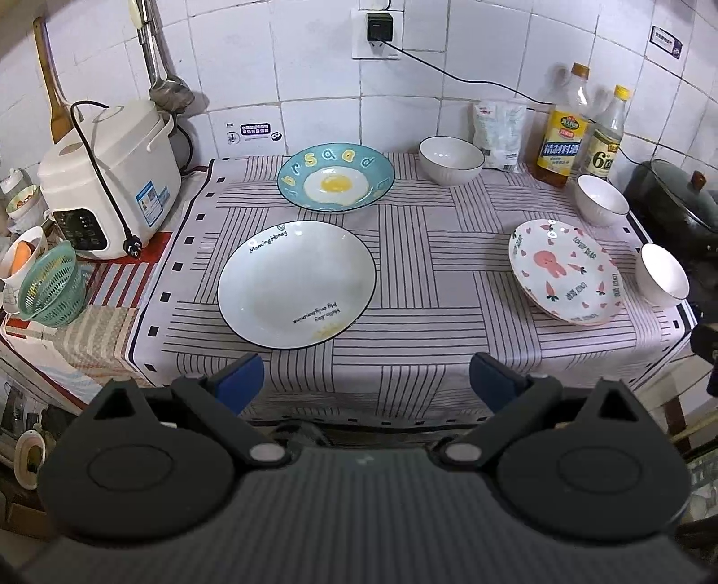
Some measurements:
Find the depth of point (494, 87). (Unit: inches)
Close to 20.7 in.
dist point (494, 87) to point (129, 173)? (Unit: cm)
Estimated: 64.5 cm.
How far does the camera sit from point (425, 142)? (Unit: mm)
569 mm, roughly.
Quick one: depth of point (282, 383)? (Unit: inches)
It's roughly 14.8 in from the lens.
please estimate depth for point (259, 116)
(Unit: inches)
Looks like 22.8 in.
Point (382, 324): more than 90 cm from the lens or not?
nope
